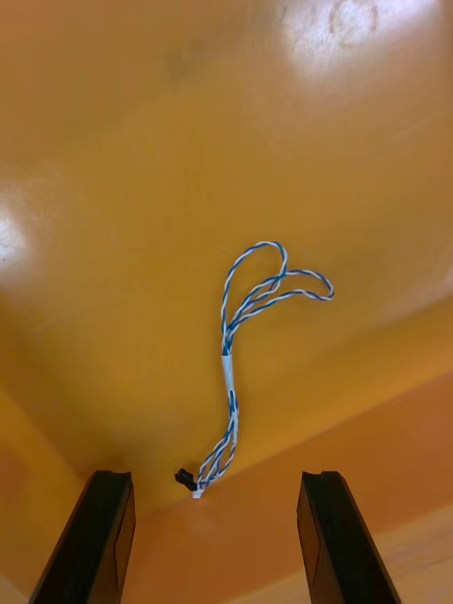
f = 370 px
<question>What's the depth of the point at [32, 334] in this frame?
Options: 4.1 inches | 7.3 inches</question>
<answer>7.3 inches</answer>
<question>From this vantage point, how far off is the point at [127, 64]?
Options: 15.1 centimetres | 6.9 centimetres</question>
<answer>15.1 centimetres</answer>
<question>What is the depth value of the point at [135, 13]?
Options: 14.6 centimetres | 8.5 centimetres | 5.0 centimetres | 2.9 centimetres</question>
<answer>14.6 centimetres</answer>
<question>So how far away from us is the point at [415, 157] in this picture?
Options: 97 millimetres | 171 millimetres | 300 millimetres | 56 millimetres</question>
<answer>171 millimetres</answer>
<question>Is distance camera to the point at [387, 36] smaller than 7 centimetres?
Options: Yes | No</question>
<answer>No</answer>
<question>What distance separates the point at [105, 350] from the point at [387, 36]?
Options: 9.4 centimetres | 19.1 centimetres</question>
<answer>19.1 centimetres</answer>
